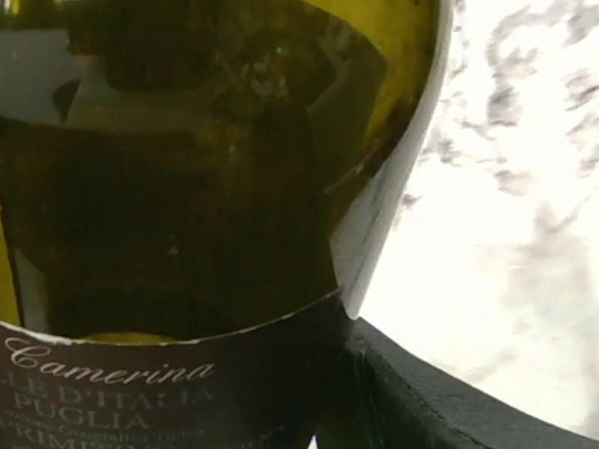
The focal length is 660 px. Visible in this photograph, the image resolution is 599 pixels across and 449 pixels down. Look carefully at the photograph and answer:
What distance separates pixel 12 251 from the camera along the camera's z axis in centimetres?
6.3

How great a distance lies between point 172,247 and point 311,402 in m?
0.047

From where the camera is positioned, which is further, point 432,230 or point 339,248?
point 432,230

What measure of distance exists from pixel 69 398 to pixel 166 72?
4.0 centimetres

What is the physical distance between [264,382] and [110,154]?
1.50 inches

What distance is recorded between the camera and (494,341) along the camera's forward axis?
301 millimetres

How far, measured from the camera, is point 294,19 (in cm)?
6.6

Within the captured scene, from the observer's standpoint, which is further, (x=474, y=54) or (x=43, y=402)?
(x=474, y=54)

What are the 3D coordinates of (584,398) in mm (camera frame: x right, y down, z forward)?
(108, 68, 281)

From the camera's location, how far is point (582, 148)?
0.343 meters

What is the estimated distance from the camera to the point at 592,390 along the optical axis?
282 millimetres

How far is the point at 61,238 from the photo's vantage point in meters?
0.063

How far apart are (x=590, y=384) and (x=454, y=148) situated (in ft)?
0.434

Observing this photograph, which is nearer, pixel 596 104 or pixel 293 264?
pixel 293 264

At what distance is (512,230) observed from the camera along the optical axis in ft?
1.074

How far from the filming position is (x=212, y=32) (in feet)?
0.203

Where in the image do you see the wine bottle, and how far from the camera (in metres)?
[127,166], 0.061 metres

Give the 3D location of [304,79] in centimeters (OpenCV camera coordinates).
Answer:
(0.0, -1.4, 6.8)
